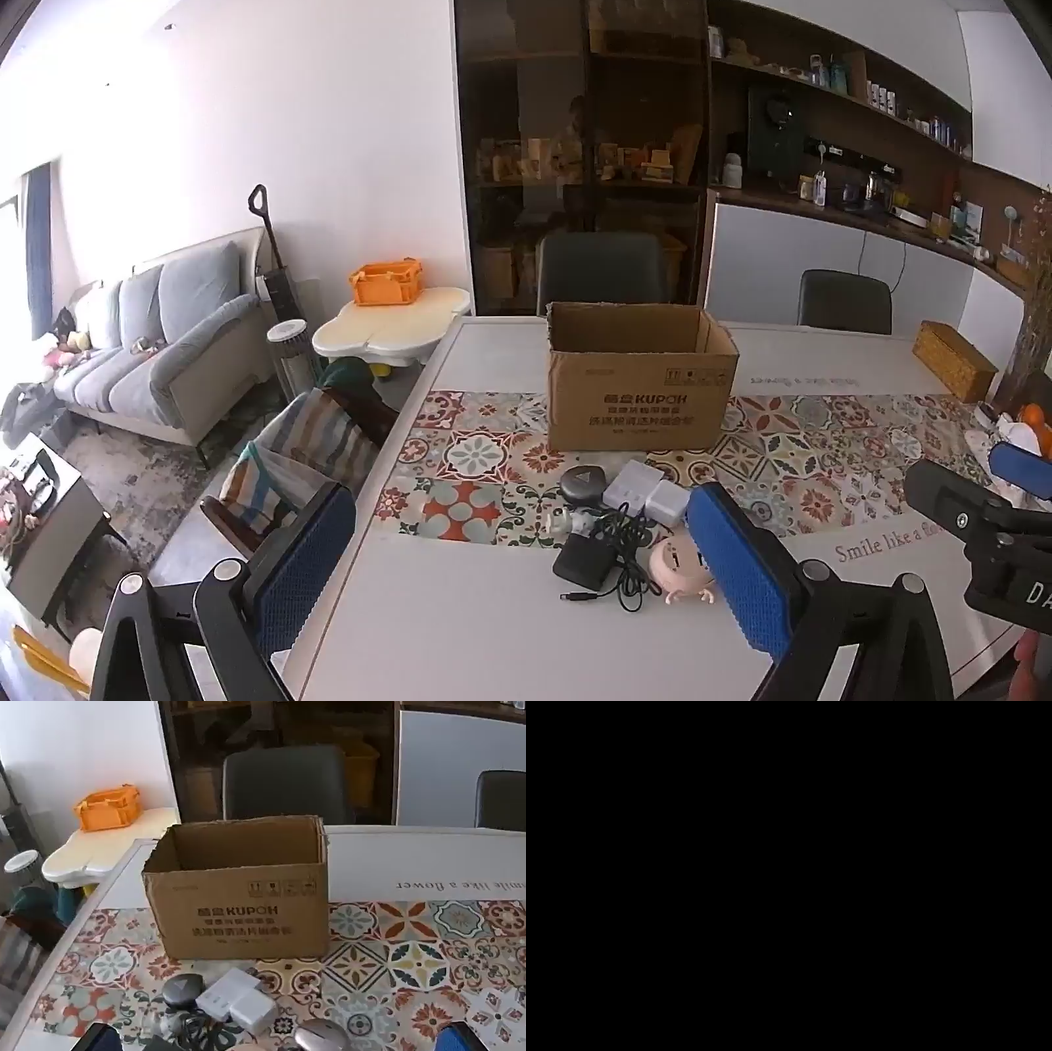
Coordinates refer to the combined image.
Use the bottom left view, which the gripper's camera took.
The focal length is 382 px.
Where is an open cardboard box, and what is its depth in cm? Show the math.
Position in the image: (239, 895)
Opposite edges: (144, 891), (327, 886)
Size in the image = √((327 - 144)² + (891 - 886)²) = 183 px
True size ≈ 23.1 cm
Distance from the camera = focal length · true size / size in the image = 382 · 23.1 / 183 = 48.2 cm
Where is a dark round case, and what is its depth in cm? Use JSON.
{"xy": [184, 990], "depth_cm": 46.6}
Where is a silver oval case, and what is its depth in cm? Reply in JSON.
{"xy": [323, 1038], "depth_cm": 39.1}
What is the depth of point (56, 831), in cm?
190.1
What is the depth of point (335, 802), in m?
1.115
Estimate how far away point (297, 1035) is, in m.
0.406
